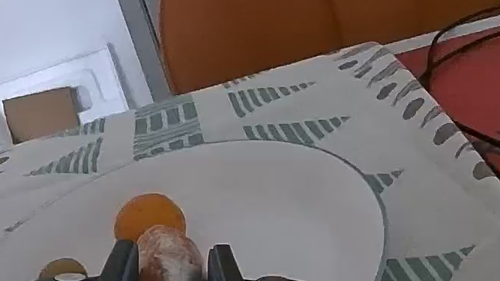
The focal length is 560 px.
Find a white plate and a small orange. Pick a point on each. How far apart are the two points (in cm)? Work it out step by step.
White plate: pixel (296, 212), depth ~ 27.3 cm
Small orange: pixel (133, 212), depth ~ 29.1 cm
Difference in the image plane ~ 8.2 cm
Depth difference = 29.1 - 27.3 = 1.8 cm
Straight-line distance = sqrt(difference in the image plane**2 + depth difference**2) = sqrt(8.2**2 + 1.8**2) = 8.4 cm
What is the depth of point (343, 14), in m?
0.746
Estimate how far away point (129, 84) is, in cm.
179.6
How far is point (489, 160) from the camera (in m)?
0.295
